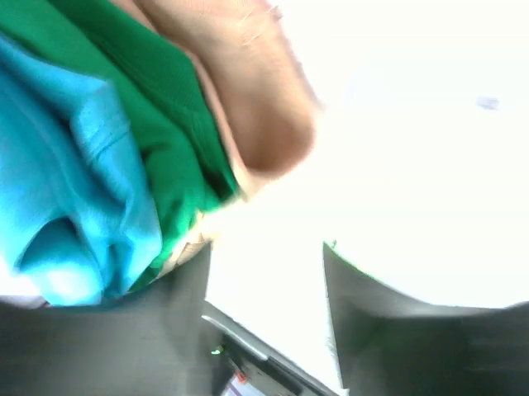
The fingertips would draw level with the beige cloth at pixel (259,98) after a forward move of 0.038m.
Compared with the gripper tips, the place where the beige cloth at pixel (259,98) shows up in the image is higher.
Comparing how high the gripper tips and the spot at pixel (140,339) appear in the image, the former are higher.
